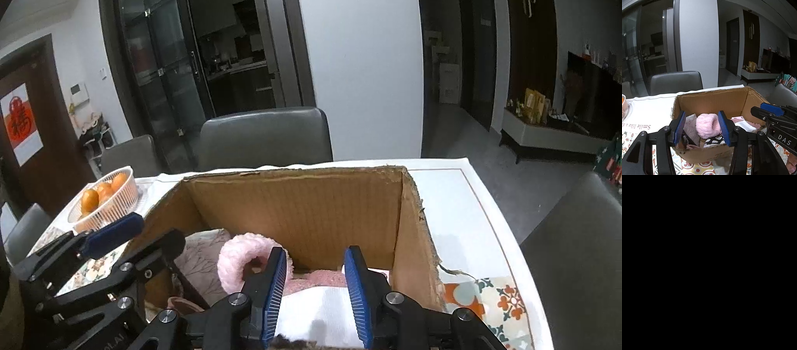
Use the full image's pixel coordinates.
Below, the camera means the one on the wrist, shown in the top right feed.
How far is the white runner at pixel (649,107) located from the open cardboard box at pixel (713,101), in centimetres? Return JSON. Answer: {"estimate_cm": 35.8}
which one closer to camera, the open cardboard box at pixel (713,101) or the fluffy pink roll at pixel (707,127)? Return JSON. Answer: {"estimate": "fluffy pink roll"}
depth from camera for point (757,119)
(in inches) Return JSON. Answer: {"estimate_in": 8.3}
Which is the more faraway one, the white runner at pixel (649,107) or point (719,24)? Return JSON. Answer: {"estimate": "point (719,24)"}
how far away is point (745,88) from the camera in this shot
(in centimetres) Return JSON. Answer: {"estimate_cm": 24.9}
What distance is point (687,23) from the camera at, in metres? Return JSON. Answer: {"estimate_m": 0.894}
